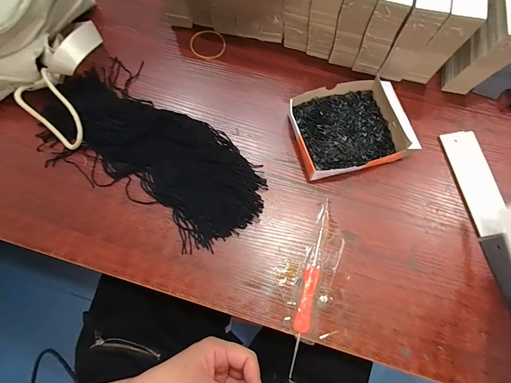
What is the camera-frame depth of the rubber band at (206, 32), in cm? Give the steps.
Opposite edges: (189, 45), (226, 45)
Physical size across the line of sight ~ 5.2 cm
Size in pixels = 226 - 189 = 37 px
Focal length ~ 290 px
Distance from the camera = focal length * physical size / size in pixels = 290 * 5.2 / 37 = 40.8 cm
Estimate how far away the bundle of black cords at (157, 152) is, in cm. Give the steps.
Opposite edges: (58, 87), (260, 213)
Physical size across the line of sight ~ 28.9 cm
Size in pixels = sqrt((260 - 58)**2 + (213 - 87)**2) = 238 px
Distance from the camera = focal length * physical size / size in pixels = 290 * 28.9 / 238 = 35.2 cm
